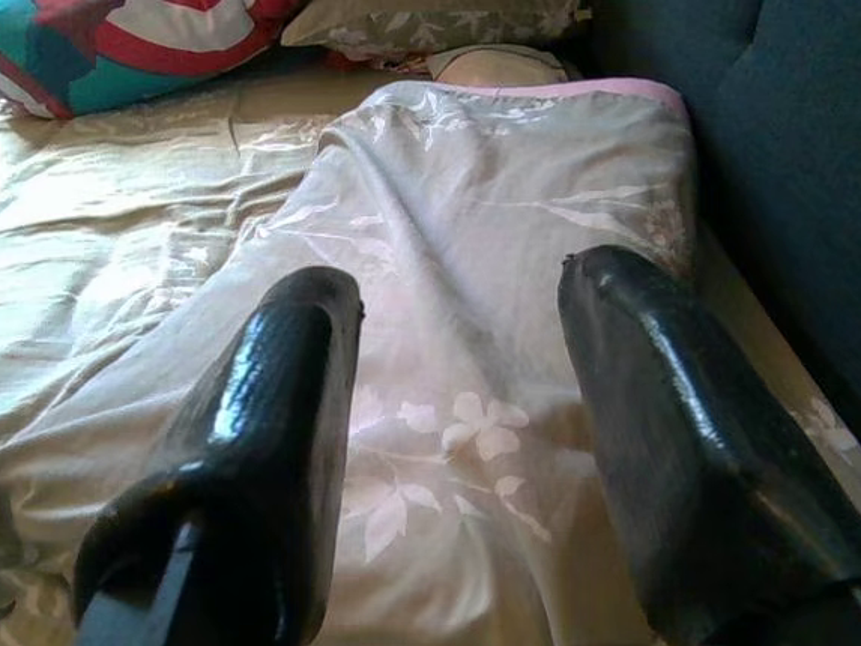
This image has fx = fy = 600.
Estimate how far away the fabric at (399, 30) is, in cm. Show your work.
Real span ≈ 39.4 cm
Edges: (284, 30), (565, 30)
Span in pixels = 565 − 284 = 281 px
Distance from the camera = focal length × real span ÷ span in pixels = 600 × 39.4 ÷ 281 = 84.1 cm
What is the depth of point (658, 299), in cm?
7.4
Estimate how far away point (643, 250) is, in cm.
40.8
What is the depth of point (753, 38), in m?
0.478
